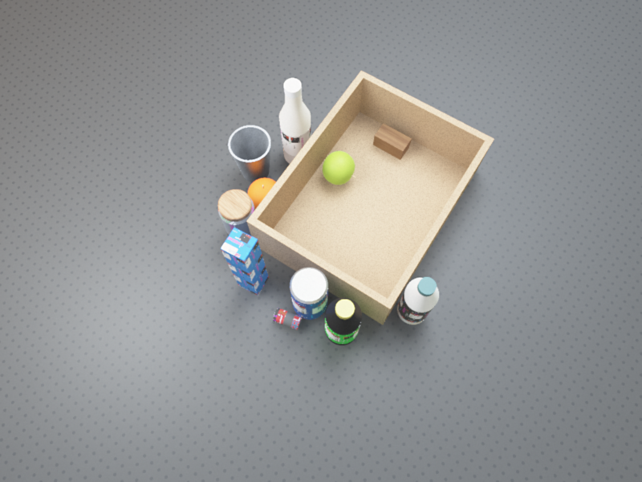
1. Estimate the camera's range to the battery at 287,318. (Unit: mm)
998 mm, roughly.
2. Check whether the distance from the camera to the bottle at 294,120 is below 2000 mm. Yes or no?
Yes
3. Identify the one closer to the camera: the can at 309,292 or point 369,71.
Pretty sure it's the can at 309,292.
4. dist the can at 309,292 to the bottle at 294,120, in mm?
328 mm
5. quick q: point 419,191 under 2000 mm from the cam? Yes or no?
Yes
